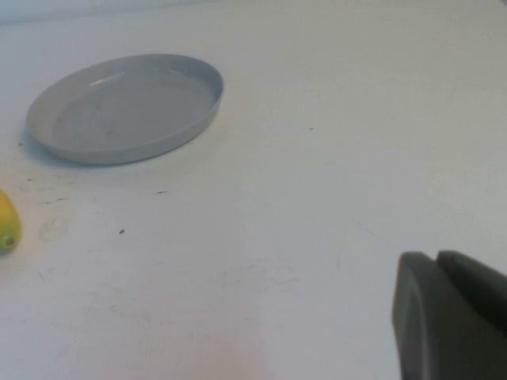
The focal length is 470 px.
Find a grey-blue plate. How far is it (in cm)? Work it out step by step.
Position in the image: (127, 106)
Opposite edges: (26, 126), (221, 94)
Apparent size = sqrt((221 - 26)^2 + (126 - 94)^2) = 198 px
Real size: about 17.6 cm
Depth = focal length * real size / apparent size = 470 * 17.6 / 198 = 41.8 cm
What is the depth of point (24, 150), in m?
0.412
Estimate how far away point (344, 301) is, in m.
0.282
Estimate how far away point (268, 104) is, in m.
0.454
